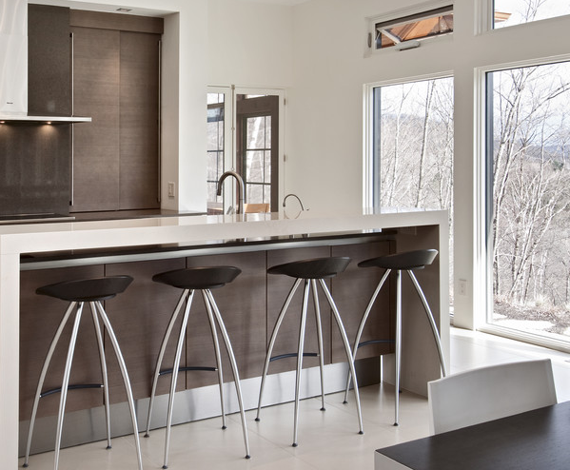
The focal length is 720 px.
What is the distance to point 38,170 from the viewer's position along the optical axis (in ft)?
19.5

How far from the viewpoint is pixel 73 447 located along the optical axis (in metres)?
3.39

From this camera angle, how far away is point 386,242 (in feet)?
14.7

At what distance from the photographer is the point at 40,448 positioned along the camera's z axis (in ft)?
10.9

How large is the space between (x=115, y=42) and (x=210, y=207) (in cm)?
193

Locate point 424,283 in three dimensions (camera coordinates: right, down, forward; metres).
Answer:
(0.82, 0.28, 4.39)

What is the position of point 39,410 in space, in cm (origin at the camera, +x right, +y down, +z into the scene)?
(-112, 80, 323)

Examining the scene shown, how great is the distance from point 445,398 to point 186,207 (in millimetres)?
5026

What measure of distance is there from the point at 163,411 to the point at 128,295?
678 mm

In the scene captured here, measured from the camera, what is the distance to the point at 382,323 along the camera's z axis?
14.7 feet

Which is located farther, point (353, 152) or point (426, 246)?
point (353, 152)

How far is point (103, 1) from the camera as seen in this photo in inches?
231

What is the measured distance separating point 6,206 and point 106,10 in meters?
1.91

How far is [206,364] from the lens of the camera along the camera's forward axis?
3.72 metres

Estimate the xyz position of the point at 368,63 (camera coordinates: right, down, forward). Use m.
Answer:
(0.77, -1.60, 6.82)

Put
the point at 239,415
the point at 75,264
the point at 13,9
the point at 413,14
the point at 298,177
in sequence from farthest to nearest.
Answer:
1. the point at 298,177
2. the point at 413,14
3. the point at 13,9
4. the point at 239,415
5. the point at 75,264

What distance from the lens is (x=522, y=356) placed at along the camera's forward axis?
5.22 metres

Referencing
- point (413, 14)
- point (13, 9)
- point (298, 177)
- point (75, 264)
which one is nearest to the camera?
point (75, 264)

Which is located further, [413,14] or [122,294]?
[413,14]

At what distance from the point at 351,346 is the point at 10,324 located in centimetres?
207

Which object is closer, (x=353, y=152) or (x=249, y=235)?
(x=249, y=235)

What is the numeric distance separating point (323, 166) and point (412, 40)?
1.60m

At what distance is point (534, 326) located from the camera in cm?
564
